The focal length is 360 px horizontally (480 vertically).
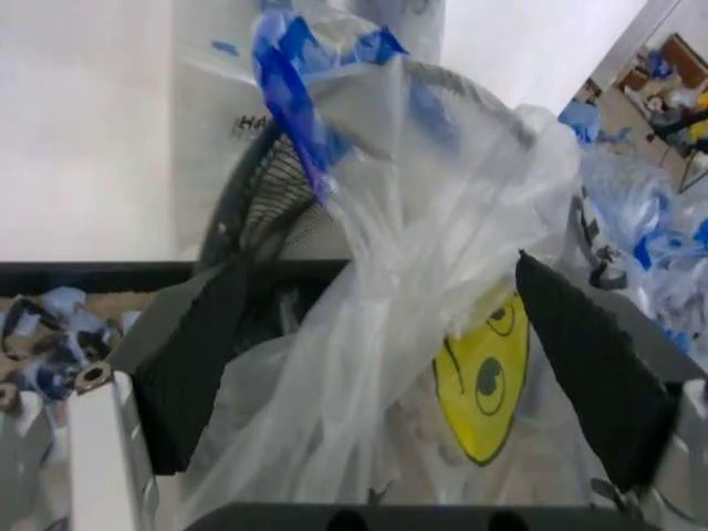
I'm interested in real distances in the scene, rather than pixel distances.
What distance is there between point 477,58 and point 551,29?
11.9cm

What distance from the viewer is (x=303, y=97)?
0.466 ft

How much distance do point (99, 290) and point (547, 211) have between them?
559mm

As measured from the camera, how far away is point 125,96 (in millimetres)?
352

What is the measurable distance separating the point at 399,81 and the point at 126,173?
1.216ft

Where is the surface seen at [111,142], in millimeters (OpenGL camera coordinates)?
(-253, 101, -377)

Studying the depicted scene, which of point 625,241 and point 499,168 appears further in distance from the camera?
point 625,241

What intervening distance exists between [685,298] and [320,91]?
1100mm

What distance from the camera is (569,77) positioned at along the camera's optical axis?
0.591 metres

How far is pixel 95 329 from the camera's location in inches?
19.13

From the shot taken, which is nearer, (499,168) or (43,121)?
(499,168)

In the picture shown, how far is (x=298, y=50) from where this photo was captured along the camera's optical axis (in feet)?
0.488

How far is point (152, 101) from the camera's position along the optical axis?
1.191 ft

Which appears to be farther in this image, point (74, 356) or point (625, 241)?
point (625, 241)

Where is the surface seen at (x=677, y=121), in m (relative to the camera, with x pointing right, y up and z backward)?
(2.640, 0.901, -2.900)

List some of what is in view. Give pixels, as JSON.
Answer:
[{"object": "black mesh bin", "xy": [266, 204]}]

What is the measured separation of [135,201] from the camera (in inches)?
17.17

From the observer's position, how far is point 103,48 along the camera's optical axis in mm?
320
